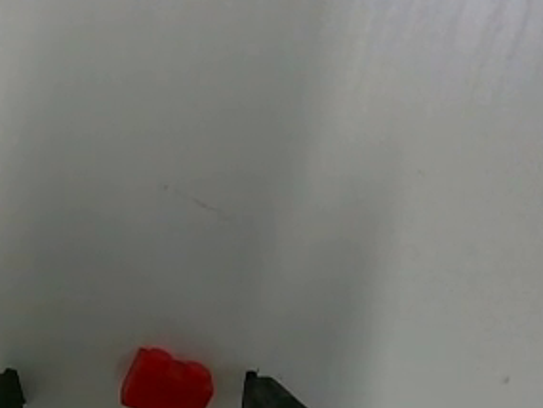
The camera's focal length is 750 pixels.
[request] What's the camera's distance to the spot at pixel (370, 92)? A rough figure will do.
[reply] 14 centimeters
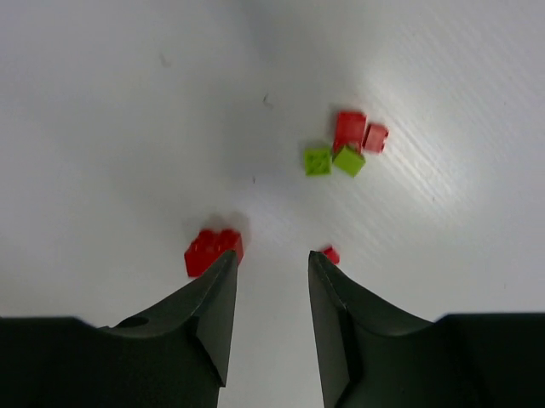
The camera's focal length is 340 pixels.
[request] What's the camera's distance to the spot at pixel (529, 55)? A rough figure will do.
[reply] 18 centimeters
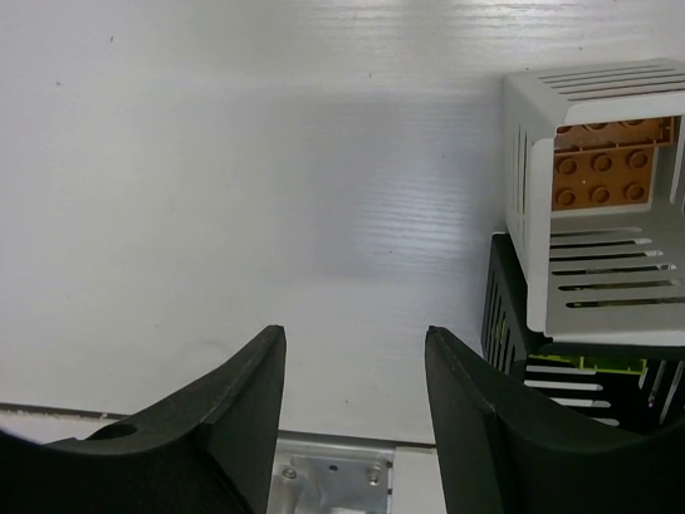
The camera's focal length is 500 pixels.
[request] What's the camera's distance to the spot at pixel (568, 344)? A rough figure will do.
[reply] 17 centimeters
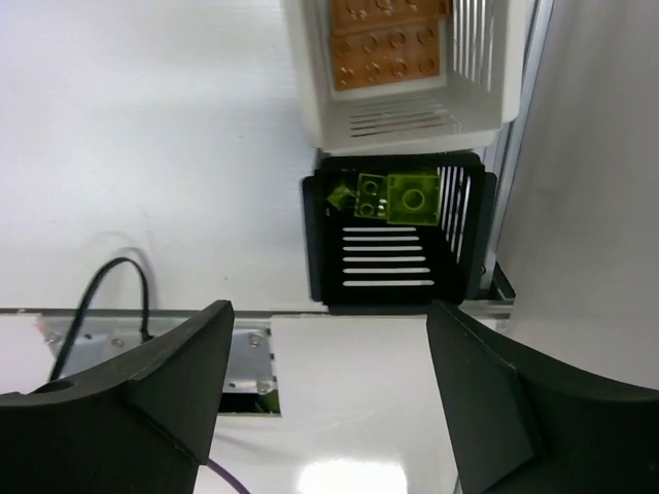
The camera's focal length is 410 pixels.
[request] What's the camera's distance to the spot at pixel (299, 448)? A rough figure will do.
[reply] 44 centimeters
